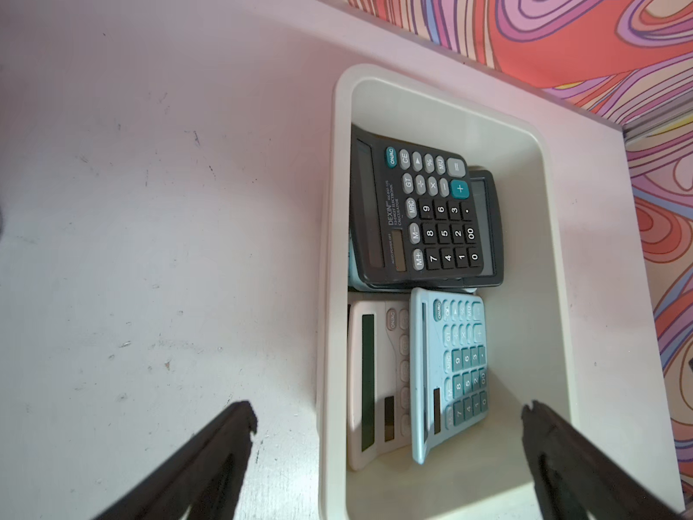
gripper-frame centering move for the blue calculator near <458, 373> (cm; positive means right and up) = 6.8, -12.9
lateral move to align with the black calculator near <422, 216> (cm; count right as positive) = 3.3
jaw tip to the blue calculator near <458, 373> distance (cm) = 19.8
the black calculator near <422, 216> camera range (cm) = 26.1
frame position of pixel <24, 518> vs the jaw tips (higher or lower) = lower
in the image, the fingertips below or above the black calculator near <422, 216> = below
